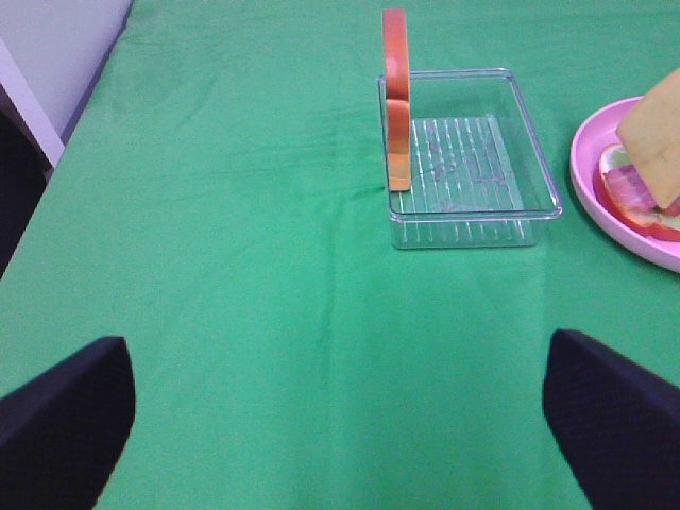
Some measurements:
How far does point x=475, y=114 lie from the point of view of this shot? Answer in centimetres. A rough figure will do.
Roughly 55 centimetres.
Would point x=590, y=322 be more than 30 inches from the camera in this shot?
no
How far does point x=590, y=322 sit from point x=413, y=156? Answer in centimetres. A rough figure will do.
Somewhere around 22 centimetres.
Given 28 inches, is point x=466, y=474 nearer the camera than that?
yes
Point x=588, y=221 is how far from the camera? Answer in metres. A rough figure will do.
0.46 metres, roughly.
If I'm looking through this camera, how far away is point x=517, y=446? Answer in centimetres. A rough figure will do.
I'd say 34 centimetres.
